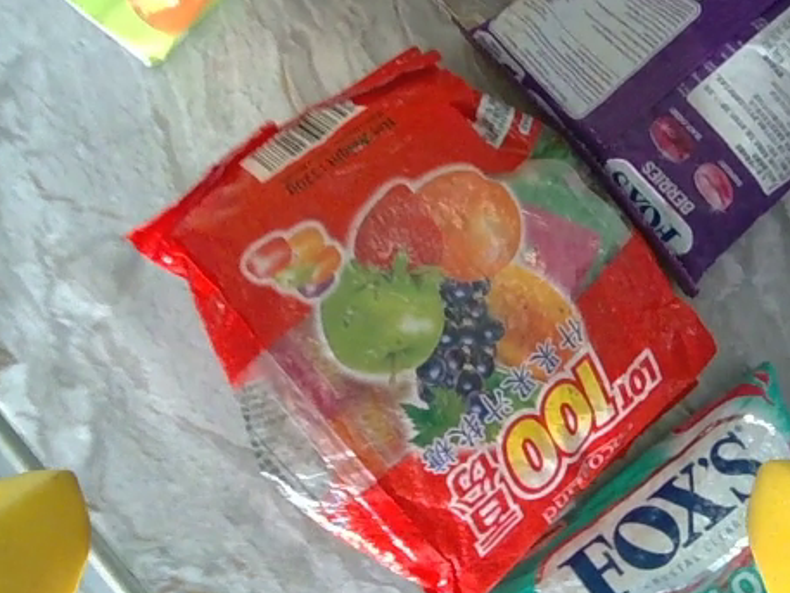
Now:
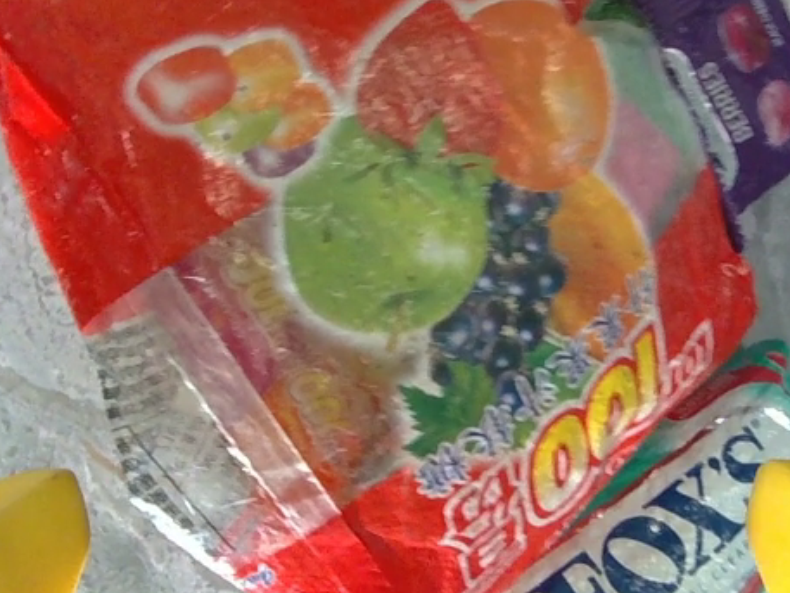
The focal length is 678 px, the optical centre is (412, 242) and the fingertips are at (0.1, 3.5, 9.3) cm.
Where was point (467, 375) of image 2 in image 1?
[444, 395]
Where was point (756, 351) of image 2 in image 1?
[747, 373]
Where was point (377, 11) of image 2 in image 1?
[364, 199]
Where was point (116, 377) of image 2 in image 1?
[250, 410]
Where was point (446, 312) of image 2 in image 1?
[424, 358]
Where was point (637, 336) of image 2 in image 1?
[575, 363]
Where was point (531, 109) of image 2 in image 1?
[462, 233]
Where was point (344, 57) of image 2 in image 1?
[347, 228]
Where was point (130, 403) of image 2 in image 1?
[258, 423]
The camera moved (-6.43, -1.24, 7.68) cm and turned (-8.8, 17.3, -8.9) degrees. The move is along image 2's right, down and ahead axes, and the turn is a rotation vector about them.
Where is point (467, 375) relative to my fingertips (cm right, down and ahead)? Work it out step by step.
In image 1: (444, 395)
Lens distortion: small
With the camera's turn undone = (444, 395) rotated by (8.8, -17.3, 8.9) degrees = (221, 279)
Shift in x = 221 - 467 = -246 px
Pixels from centre = 221 - 412 = -191 px
Depth = (focal length · move right - pixels from centre · move ahead) / shift = (678 · (-6.43) - (-191) · 7.68) / (-246) = (-4359.54 - (-1466.88)) / (-246) = -2892.66 / (-246) = 11.8 cm
Right of the camera = (x - centre x) · depth / focal length = (467 - 412) · 11.8 / 678 = 1.0 cm
Down from the camera = (y - centre y) · depth / focal length = (375 - 242) · 11.8 / 678 = 2.3 cm
Offset = (right, down, depth) - fingertips = (1.0, 2.3, 11.8) - (0.1, 3.5, 9.3) = (0.9, -1.2, 2.5) cm
Between the fingers? no
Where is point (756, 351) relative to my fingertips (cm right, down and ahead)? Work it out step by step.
In image 1: (747, 373)
Lens distortion: small
With the camera's turn undone = (747, 373) rotated by (8.8, -17.3, 8.9) degrees = (502, 290)
Shift in x = 502 - 756 = -254 px
Pixels from centre = 502 - 412 = 90 px
Depth = (focal length · move right - pixels from centre · move ahead) / shift = (678 · (-6.43) - 90 · 7.68) / (-254) = (-4359.54 - 691.2) / (-254) = -5050.74 / (-254) = 19.9 cm
Right of the camera = (x - centre x) · depth / focal length = (756 - 412) · 19.9 / 678 = 10.1 cm
Down from the camera = (y - centre y) · depth / focal length = (351 - 242) · 19.9 / 678 = 3.2 cm
Offset = (right, down, depth) - fingertips = (10.1, 3.2, 19.9) - (0.1, 3.5, 9.3) = (10.0, -0.3, 10.6) cm
Between the fingers? no
